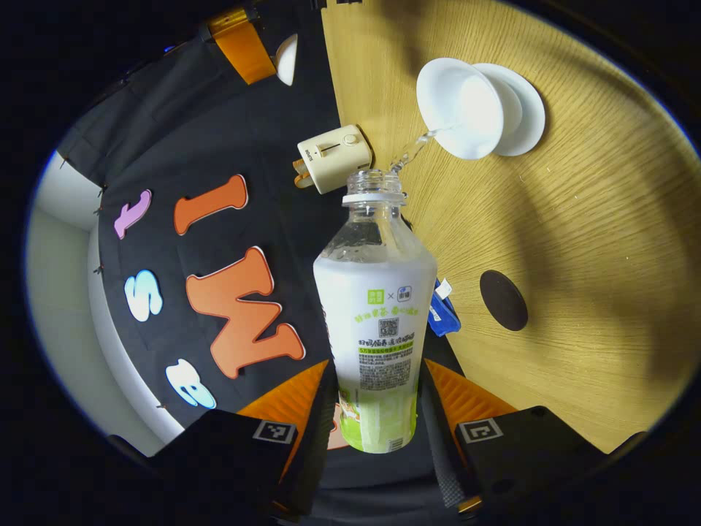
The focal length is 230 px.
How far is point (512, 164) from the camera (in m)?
0.137
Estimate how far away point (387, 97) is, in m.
0.257
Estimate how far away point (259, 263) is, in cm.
58.3
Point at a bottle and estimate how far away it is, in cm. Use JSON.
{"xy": [375, 267], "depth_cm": 8.5}
